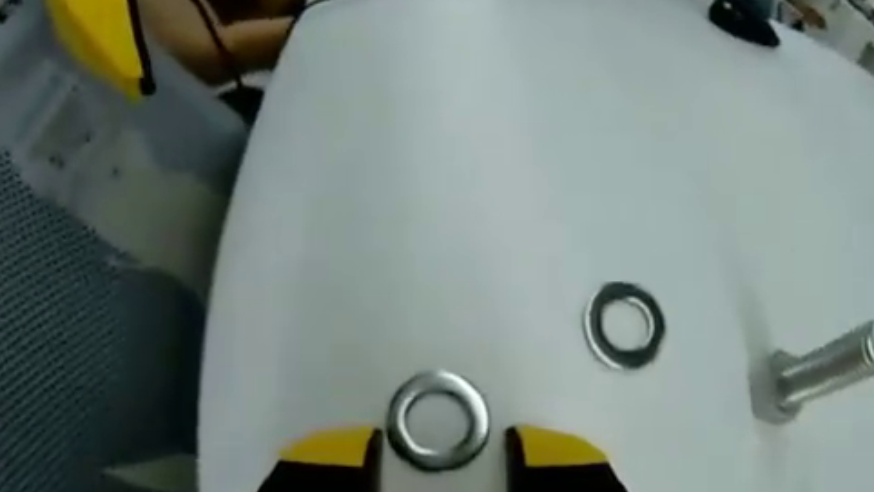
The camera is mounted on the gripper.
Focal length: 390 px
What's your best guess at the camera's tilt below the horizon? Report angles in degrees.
60°

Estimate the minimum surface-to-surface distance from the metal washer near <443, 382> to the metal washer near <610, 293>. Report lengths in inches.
2 inches

